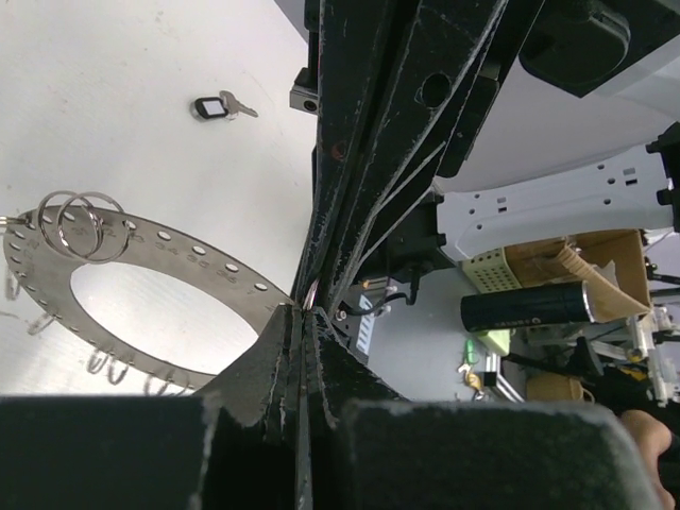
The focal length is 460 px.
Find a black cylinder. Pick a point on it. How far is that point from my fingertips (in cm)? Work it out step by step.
Where the fingertips would meet: at (304, 316), depth ≈ 14.9 cm
Black cylinder: at (555, 303), depth ≈ 76.0 cm
Ahead = object depth − fingertip depth = 76.0 − 14.9 = 61.1 cm
Right of the fingertips ≈ 41.0 cm
Down from the fingertips ≈ 5.5 cm
Straight-line distance = √(ahead² + right² + down²) = √(61.1² + 41.0² + 5.5²) = 73.8 cm
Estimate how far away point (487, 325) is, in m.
0.84
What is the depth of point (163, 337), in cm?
37.9
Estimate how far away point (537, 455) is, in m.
0.03
